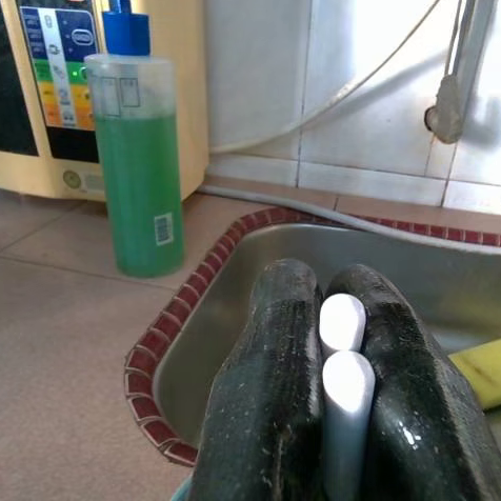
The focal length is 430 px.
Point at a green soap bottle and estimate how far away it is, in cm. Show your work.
Pixel: (128, 80)
Edge pixels: (97, 142), (176, 130)
Span in the image = sqrt((176 - 97)**2 + (142 - 130)**2) = 80 px
True span ~ 5.8 cm
Depth = focal length * true span / span in the image = 430 * 5.8 / 80 = 31.2 cm
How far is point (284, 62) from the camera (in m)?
0.505
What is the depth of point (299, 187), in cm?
56.6
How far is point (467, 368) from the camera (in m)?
0.476
